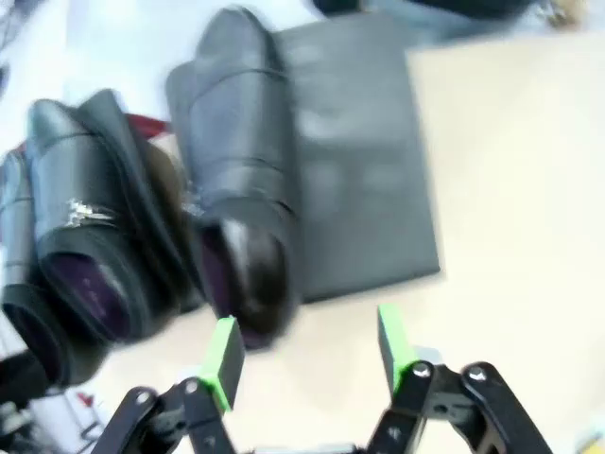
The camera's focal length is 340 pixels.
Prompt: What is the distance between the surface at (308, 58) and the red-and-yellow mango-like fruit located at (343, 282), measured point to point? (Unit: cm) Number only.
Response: not visible

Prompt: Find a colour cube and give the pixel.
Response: colour cube not visible

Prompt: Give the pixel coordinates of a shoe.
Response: (241, 181)

